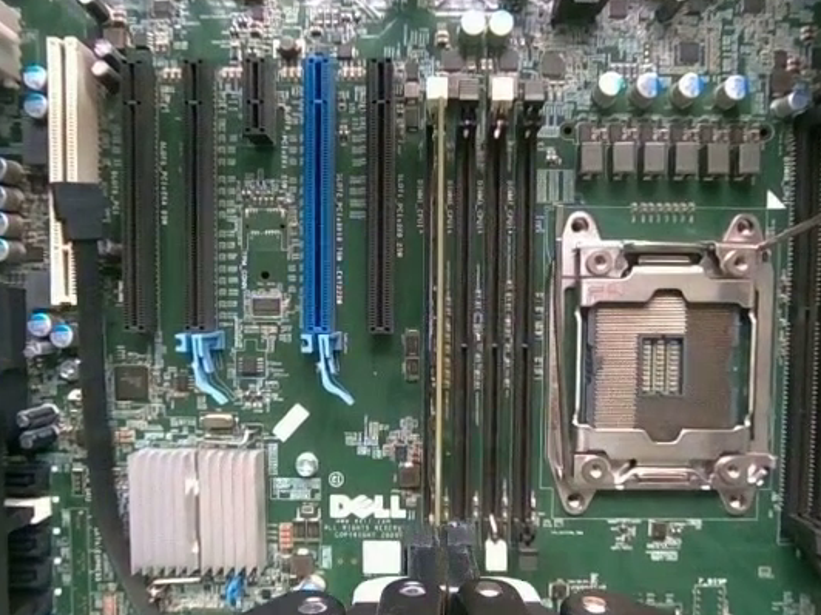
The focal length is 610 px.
Ignore everything else; how wide is the silver heatsink seen at column 196, row 500?
=> about 4.5 cm
Depth reading at the silver heatsink seen at column 196, row 500?
=> about 20.5 cm
